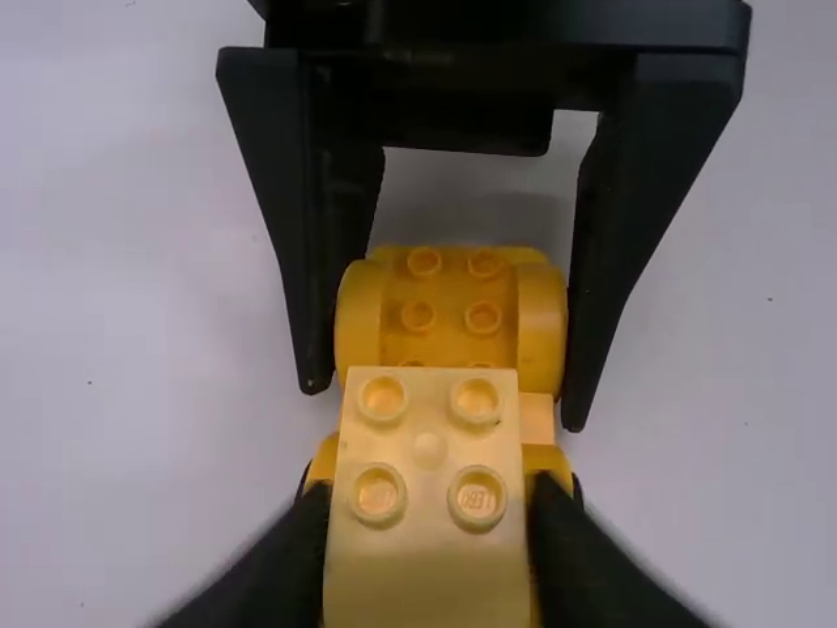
Question: How far must I translate sideways so my jaws align with the block located at [425, 550] in meters?
Answer: Left 0.001 m

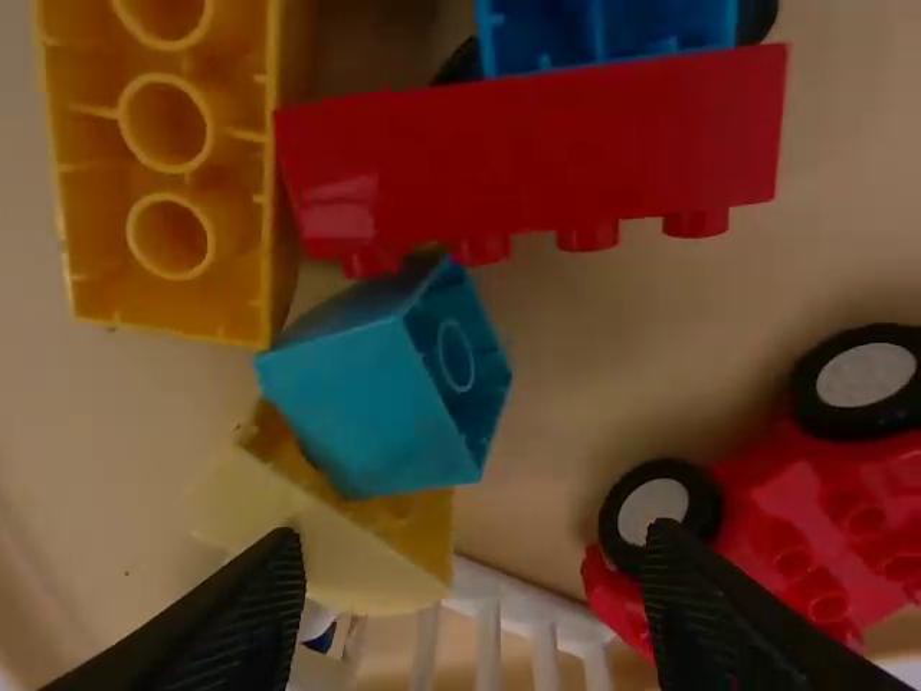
Question: How far must I translate sideways so my jaws align with the yellow block located at [379, 553] in meters?
Answer: Left 0.017 m

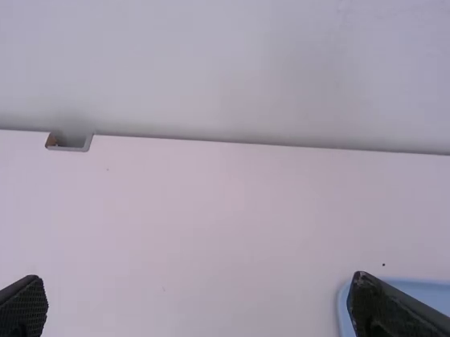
Question: How far must I translate sideways so my jaws align with the blue tray located at [432, 293]?
(A) left 0.255 m (B) right 0.255 m
Answer: B

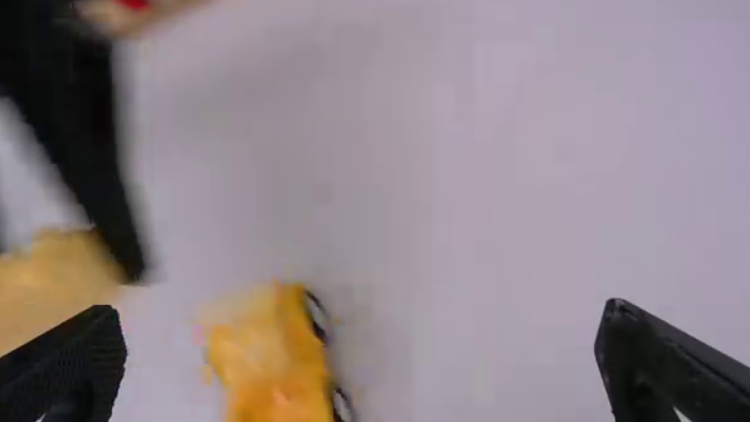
Question: How far must I translate sideways so my jaws align with the yellow car located at [266, 348]?
(A) right 0.044 m (B) left 0.044 m
Answer: B

